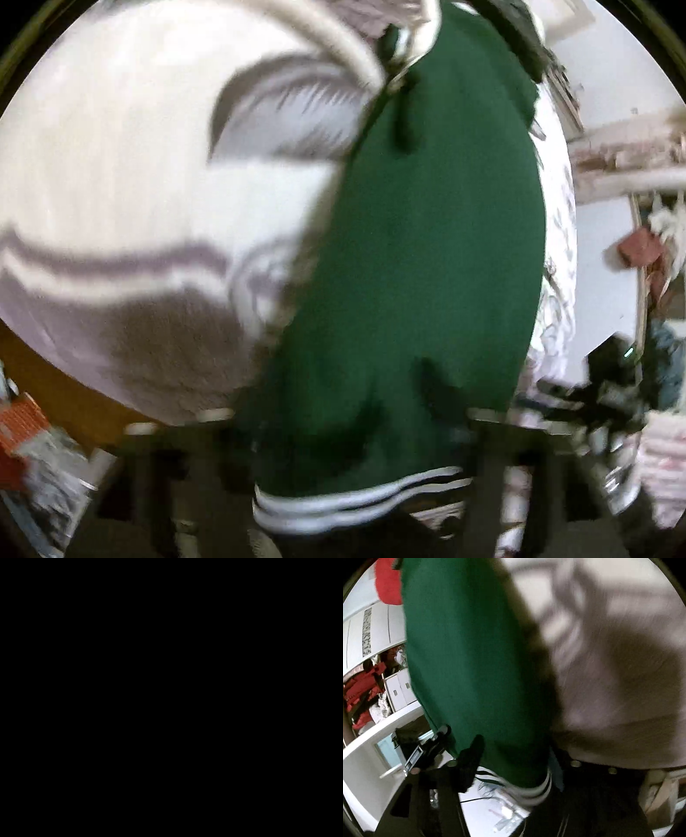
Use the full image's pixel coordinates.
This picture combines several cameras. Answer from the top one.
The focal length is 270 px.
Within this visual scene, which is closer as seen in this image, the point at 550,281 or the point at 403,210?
the point at 403,210

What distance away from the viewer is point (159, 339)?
0.157 meters

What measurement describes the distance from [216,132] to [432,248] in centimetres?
18.7

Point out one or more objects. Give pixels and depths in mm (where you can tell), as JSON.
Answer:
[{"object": "green jacket", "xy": [432, 257], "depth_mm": 179}, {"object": "bed", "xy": [106, 148]}]

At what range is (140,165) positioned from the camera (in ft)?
0.480

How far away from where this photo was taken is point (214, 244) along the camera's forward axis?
0.170 metres

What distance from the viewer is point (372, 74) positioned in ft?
0.740

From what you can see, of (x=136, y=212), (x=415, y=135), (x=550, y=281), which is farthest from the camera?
(x=550, y=281)

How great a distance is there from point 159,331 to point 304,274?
11.8 centimetres

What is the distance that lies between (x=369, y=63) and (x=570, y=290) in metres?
0.553

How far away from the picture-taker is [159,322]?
0.157 m

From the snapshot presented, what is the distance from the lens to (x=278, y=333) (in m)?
0.189

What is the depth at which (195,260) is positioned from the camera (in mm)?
165

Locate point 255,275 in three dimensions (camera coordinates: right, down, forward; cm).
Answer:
(-6.2, -0.3, 18.2)

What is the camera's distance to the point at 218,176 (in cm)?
17.0

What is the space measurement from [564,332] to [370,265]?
1.684 feet

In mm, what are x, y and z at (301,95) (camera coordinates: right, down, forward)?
(-38, -166, 197)
